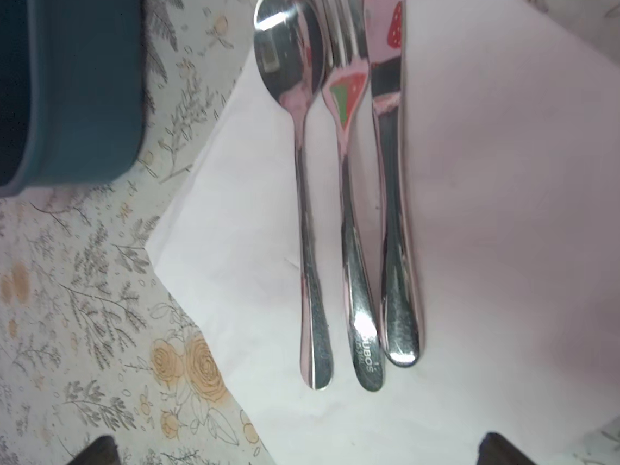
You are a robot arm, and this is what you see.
(1) 280 mm: is the paper napkin near [518, 201] farther than that from the camera? Yes or no?
Solution: no
(2) What is the depth value of pixel [346, 389]? No need to be exact.
Solution: approx. 159 mm
(3) Could you estimate how far pixel [588, 304] is from the camera? No need to be exact.
Solution: approx. 116 mm
